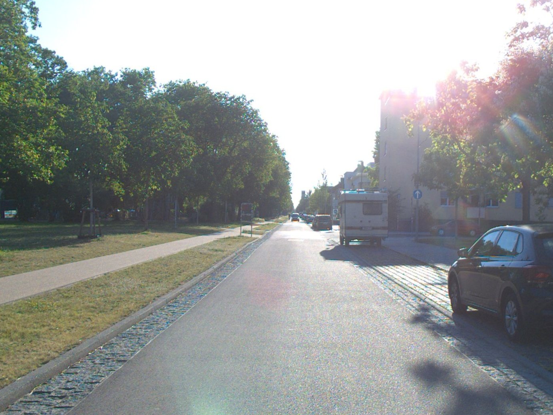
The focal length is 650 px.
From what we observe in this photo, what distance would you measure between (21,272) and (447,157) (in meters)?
25.9

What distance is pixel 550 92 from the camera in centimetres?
1321

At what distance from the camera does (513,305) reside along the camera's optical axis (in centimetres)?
816

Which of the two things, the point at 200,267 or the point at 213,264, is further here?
the point at 213,264

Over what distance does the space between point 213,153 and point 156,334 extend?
175ft

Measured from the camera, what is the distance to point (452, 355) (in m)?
7.30

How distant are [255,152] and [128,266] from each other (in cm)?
4844

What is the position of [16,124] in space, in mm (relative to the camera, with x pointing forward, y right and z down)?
(45382, -17853, -5459)

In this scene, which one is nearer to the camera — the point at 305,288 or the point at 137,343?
the point at 137,343

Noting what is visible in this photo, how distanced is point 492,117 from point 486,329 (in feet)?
27.2

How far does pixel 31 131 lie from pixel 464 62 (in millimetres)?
32600

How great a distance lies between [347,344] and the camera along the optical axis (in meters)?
7.69

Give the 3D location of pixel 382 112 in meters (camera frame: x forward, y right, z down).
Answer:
(75.81, 12.63, -10.68)

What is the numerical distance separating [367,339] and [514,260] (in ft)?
7.25

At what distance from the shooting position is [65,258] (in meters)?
18.7

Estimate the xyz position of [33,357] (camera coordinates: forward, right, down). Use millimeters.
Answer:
(6764, -2486, 1466)

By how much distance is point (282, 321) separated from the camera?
9563 millimetres

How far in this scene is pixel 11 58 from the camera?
50775 mm

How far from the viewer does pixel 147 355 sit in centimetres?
726

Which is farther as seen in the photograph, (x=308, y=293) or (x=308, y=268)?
(x=308, y=268)

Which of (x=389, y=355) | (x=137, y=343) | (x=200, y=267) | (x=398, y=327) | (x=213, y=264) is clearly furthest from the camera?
(x=213, y=264)

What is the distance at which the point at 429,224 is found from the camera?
198 feet

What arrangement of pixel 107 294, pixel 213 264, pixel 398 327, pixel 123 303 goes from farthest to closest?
1. pixel 213 264
2. pixel 107 294
3. pixel 123 303
4. pixel 398 327
